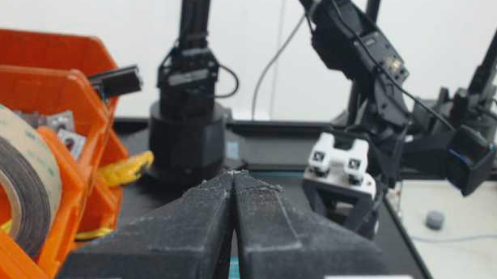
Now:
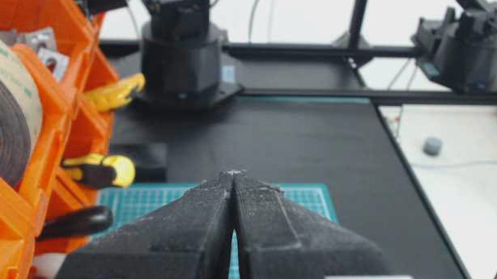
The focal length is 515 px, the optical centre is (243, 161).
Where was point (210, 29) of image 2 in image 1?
[216, 108]
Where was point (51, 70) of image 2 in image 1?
[69, 149]
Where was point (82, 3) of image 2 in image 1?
[99, 88]
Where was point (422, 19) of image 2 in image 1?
[417, 98]
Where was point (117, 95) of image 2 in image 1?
[127, 172]
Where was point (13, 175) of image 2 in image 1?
[32, 248]
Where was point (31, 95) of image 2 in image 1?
[53, 173]
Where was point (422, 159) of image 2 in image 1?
[423, 233]
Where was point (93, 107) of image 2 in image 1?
[104, 183]
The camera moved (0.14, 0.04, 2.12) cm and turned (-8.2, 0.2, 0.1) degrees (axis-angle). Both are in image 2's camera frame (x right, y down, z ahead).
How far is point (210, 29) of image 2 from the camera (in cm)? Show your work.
Same point in image 1: (216, 108)
Lens distortion: small
Without the rotation = (216, 108) rotated by (8.2, -0.2, -0.1) degrees = (213, 32)
Shift in x = 213 - 210 = 3 px, too small to triangulate
Depth by eye ≈ 78.3 cm
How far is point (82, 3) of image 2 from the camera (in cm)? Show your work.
Same point in image 1: (99, 88)
Lens distortion: small
Without the rotation = (99, 88) rotated by (8.2, -0.2, -0.1) degrees = (92, 11)
Shift in x = 92 - 82 = 10 px
Pixels from centre = 92 - 243 = -151 px
Depth = (focal length · move right - pixels from centre · move ahead) / shift = (515 · 0.14 - (-151) · 2.12) / 10 = (72.1 - (-320.12)) / 10 = 392.22 / 10 = 39.2 cm
